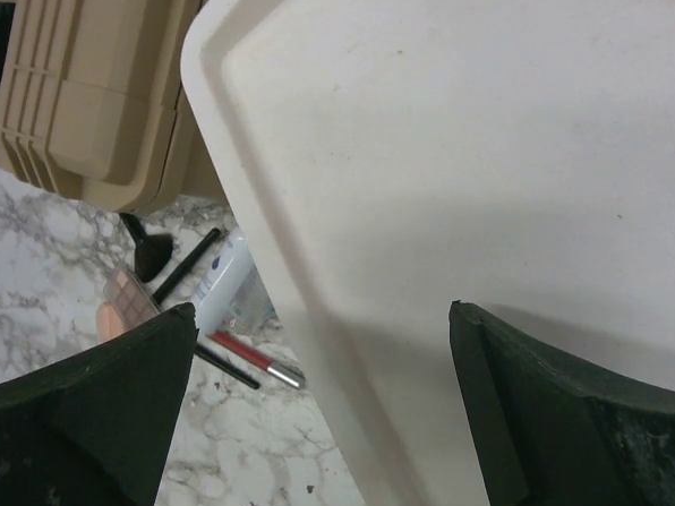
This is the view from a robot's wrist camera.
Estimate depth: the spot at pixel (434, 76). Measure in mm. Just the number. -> 166
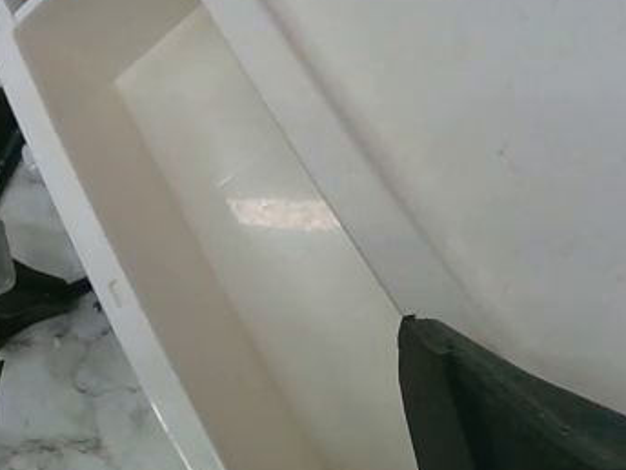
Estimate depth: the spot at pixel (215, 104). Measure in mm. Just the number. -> 304
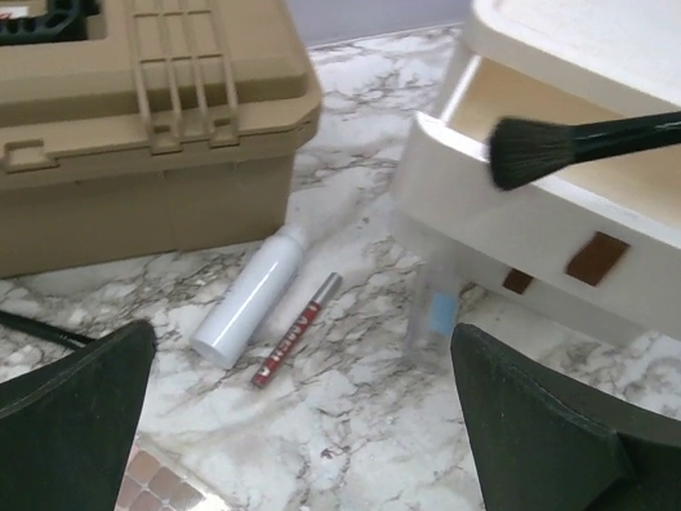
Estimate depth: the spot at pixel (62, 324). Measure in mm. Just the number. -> 440
